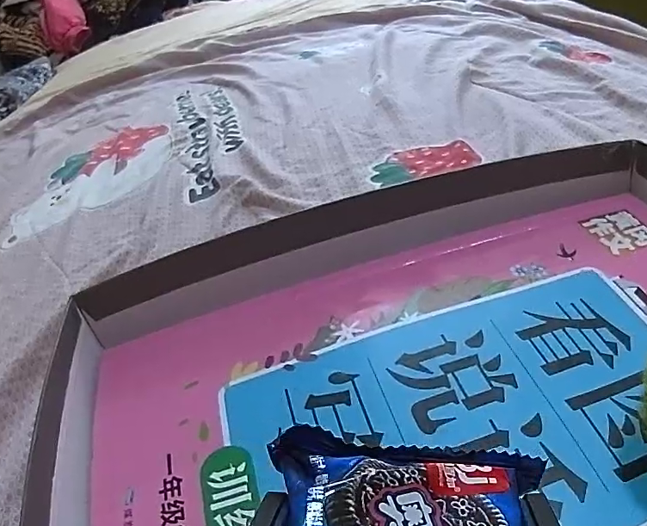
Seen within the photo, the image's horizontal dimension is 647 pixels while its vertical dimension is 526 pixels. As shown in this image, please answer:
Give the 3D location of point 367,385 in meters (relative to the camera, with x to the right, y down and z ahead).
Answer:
(0.016, 0.043, 0.185)

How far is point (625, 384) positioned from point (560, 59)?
0.375 meters

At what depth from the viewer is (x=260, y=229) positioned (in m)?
0.242

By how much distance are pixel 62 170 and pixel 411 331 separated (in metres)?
0.395

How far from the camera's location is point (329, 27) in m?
0.682

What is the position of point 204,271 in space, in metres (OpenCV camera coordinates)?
(-0.055, 0.003, 0.242)

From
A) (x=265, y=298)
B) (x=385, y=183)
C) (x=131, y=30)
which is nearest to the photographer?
(x=265, y=298)

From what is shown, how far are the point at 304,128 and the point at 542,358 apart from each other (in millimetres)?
280

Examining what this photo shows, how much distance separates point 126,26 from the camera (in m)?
1.544

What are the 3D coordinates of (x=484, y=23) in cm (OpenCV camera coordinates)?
(17.0, -28.3, 55.0)

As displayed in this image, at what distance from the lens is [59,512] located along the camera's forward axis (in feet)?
0.498

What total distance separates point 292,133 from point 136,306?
0.207 m

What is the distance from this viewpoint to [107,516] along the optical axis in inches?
6.41

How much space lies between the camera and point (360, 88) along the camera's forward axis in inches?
17.80

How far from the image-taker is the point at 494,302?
20.7 centimetres

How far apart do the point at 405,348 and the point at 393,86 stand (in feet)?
1.016

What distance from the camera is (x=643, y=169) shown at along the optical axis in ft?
0.812

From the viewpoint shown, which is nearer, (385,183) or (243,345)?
(243,345)

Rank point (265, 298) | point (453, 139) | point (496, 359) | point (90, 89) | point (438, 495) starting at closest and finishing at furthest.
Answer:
1. point (438, 495)
2. point (496, 359)
3. point (265, 298)
4. point (453, 139)
5. point (90, 89)

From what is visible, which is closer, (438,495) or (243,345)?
(438,495)

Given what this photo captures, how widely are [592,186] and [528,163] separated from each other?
0.039 metres

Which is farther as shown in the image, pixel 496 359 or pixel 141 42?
pixel 141 42

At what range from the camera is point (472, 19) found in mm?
591
